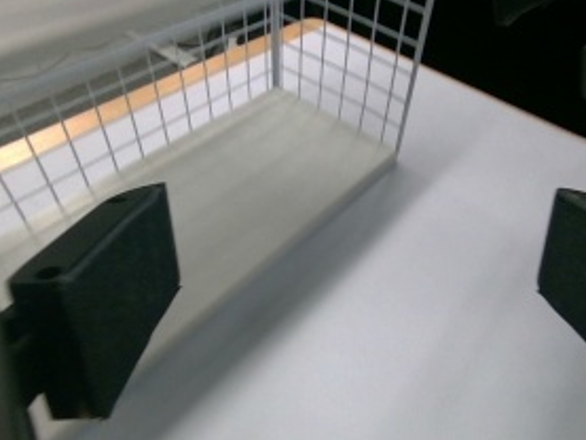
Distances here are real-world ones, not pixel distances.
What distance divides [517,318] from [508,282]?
0.031 meters

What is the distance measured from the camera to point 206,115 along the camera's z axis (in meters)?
0.462

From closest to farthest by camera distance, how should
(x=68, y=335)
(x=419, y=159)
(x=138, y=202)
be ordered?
(x=68, y=335) < (x=138, y=202) < (x=419, y=159)

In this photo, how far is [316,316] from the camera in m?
0.312

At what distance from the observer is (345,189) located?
37.6 cm

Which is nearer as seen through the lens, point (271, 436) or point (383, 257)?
point (271, 436)

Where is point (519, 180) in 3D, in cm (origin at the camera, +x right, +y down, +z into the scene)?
(21.1, -3.7, 41.1)

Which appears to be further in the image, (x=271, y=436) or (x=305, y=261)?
(x=305, y=261)

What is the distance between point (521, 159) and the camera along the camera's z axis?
0.433 metres

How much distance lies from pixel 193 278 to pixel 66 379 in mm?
247

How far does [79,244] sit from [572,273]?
9.2 cm

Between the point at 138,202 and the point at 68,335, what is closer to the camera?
the point at 68,335

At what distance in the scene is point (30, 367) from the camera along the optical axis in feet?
0.229

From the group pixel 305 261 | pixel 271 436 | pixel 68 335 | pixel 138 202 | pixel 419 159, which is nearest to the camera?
pixel 68 335

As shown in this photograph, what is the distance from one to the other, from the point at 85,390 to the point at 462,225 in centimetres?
34.6

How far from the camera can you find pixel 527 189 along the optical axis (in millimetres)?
404

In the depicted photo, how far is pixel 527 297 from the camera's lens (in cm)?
32.5

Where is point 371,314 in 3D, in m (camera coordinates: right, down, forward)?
(0.055, 0.065, 0.314)

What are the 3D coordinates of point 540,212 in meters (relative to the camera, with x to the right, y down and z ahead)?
(0.217, -0.007, 0.385)

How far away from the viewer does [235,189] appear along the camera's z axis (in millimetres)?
376

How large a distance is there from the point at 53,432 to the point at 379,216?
261mm

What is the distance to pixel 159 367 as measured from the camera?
0.936 feet

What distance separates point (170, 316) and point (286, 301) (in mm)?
77
